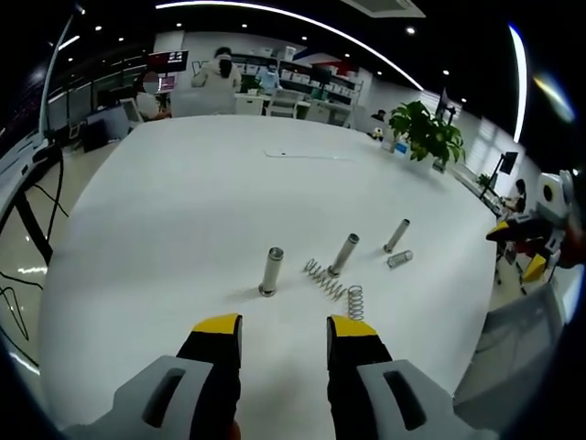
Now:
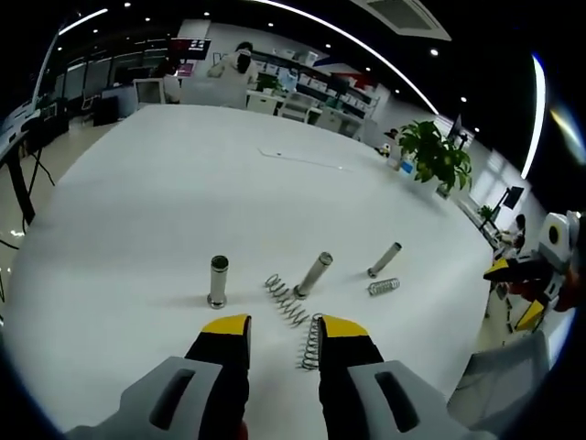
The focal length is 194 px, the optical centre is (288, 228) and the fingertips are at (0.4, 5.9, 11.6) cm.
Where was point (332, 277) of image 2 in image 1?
[356, 256]
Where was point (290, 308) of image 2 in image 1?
[330, 285]
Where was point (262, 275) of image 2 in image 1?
[299, 262]
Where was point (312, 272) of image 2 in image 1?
[343, 252]
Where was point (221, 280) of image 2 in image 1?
[275, 269]
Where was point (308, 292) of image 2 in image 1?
[340, 271]
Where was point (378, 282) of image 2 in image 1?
[395, 256]
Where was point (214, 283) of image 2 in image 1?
[268, 273]
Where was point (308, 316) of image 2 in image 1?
[344, 291]
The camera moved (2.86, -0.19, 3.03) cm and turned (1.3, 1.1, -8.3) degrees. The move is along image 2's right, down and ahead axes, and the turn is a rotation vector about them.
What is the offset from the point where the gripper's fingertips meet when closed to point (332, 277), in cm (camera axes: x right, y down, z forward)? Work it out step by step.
Same point in image 1: (356, 256)
Lens distortion: too large to triangulate
Depth ≈ 21.8 cm
Right of the camera ≈ 5.2 cm
Down from the camera ≈ 5.7 cm
Offset = (right, down, depth) - fingertips = (5.2, 5.7, 21.8) - (0.4, 5.9, 11.6) = (4.8, -0.2, 10.2) cm
Between the fingers? no
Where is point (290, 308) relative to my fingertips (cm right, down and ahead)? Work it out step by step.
Same point in image 1: (330, 285)
Lens distortion: small
Corrected for the turn = (330, 285) rotated by (-1.3, -1.1, 8.3) degrees = (317, 295)
Disparity in x = 317 - 290 = 27 px
Pixels from centre = 317 - 288 = 29 px
Depth = (focal length × move right - pixels from centre × move ahead) / disparity = (194 × 2.86 - 29 × 3.03) / 27 = (554.84 - 87.87) / 27 = 466.97 / 27 = 17.3 cm
Right of the camera ≈ 0.2 cm
Down from the camera ≈ 7.6 cm
Offset = (right, down, depth) - fingertips = (0.2, 7.6, 17.3) - (0.4, 5.9, 11.6) = (-0.2, 1.7, 5.7) cm
Between the fingers? no
